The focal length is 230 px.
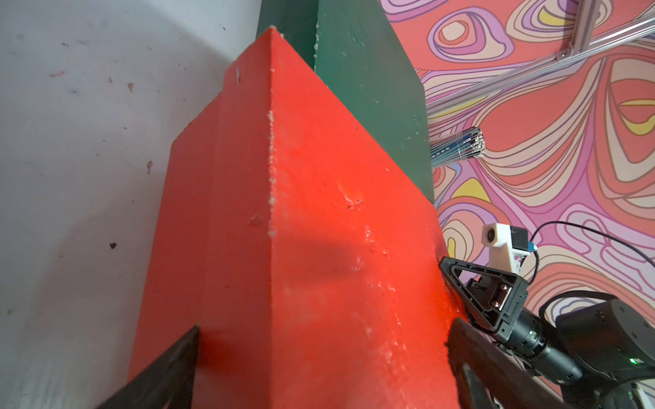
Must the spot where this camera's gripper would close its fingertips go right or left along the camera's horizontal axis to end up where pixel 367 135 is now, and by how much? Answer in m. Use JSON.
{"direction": "right", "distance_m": 0.031}

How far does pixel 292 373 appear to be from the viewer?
0.07 metres

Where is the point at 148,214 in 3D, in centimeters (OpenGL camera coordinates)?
(-14.8, -1.0, -18.8)

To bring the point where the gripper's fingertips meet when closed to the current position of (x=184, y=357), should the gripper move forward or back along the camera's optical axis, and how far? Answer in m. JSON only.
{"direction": "back", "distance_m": 0.020}

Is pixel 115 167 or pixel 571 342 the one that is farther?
pixel 571 342

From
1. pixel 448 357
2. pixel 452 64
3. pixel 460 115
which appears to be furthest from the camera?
pixel 460 115

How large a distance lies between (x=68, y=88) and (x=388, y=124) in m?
0.30

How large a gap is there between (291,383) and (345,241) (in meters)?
0.06

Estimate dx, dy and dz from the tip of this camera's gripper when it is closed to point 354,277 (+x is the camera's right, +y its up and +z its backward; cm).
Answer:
(1.3, 1.6, -1.5)

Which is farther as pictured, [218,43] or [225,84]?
[218,43]

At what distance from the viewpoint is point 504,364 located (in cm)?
6.9

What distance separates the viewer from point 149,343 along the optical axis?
0.12m

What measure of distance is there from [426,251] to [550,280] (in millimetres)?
615

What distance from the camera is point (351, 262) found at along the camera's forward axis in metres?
0.11

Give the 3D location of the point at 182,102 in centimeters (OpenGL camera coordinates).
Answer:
(-14.1, 9.0, -22.1)

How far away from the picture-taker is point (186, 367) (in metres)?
0.08

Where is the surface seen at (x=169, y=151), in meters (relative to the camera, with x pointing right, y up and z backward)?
(-0.144, 0.042, -0.207)

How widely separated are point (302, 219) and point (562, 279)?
0.81 metres

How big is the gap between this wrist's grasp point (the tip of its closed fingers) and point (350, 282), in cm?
2.2

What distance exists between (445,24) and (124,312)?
824mm

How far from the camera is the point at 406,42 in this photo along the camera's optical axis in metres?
0.66

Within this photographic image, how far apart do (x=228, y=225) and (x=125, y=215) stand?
0.485 ft

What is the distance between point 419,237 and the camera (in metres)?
0.24

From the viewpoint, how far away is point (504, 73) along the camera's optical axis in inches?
29.35

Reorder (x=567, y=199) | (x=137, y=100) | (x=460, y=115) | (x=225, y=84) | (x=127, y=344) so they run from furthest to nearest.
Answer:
(x=460, y=115), (x=567, y=199), (x=137, y=100), (x=127, y=344), (x=225, y=84)

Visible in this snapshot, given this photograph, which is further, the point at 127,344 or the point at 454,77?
the point at 454,77

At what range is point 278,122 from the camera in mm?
95
